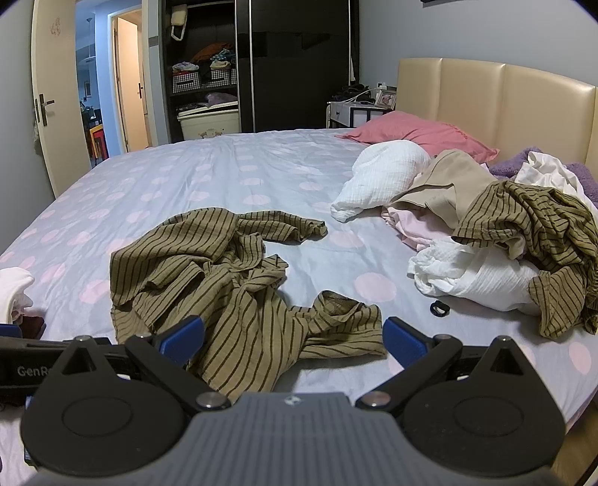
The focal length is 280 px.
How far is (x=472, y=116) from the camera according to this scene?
3.296 ft

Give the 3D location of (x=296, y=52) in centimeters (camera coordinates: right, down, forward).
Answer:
(2.0, -176.1, 199.6)

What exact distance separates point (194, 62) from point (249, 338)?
2.769m

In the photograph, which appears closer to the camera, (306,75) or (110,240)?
(110,240)

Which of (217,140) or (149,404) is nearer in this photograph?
(149,404)

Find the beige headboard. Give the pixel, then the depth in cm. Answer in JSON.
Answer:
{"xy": [497, 101], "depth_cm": 82.6}

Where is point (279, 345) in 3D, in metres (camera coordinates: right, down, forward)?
(-0.015, 0.097, 0.278)

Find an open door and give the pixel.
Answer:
[49,101]

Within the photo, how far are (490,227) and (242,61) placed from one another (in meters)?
2.433

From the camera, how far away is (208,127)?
231.8 centimetres

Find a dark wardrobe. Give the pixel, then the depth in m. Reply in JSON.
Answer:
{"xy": [299, 64], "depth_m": 2.063}

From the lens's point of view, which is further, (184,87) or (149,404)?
(184,87)

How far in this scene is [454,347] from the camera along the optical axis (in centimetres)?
7.5

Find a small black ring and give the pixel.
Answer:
(439, 308)

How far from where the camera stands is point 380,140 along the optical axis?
1.189 m

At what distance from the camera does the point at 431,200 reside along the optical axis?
452 mm

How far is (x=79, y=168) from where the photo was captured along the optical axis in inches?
73.57

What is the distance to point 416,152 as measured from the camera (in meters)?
0.649

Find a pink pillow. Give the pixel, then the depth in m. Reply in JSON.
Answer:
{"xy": [419, 135], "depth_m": 0.977}

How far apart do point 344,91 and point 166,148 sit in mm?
1621

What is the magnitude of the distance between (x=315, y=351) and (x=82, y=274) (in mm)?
484

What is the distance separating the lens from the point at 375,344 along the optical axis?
31.4cm
